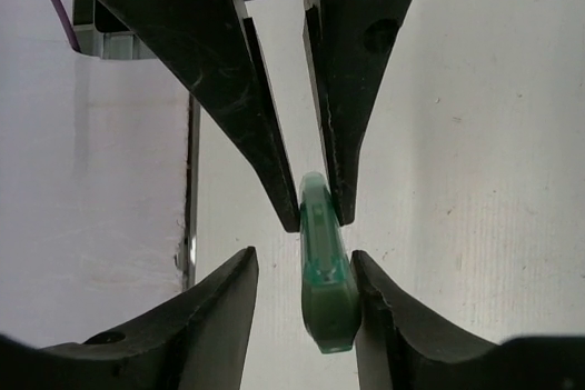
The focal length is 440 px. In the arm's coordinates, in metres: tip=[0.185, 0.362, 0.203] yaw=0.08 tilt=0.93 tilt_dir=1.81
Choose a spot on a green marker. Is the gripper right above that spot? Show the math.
Green marker: pixel (329, 292)
Going straight down, the gripper lands at: (364, 237)
Error right in the picture ≈ 0.018 m (measured parallel to the ground, though from here the point appears left of the landing spot)
Error up in the picture ≈ -0.003 m
Picture right, in the arm's axes = (cos(yaw), sin(yaw)) = (cos(0.08), sin(0.08)) = (0.997, 0.080)
Picture up, in the arm's axes = (-sin(yaw), cos(yaw)) = (-0.080, 0.997)
Move = error right × picture right + error up × picture up = 0.018 × (0.997, 0.080) + (-0.003) × (-0.080, 0.997) = (0.018, -0.002) m
Target = tip + move = (0.185, 0.362) + (0.018, -0.002) = (0.203, 0.360) m
Length of the move = √(0.018² + (-0.002)²) = 0.018 m
Lined up (within 0.02 m)? 0.018 < 0.02, so yes
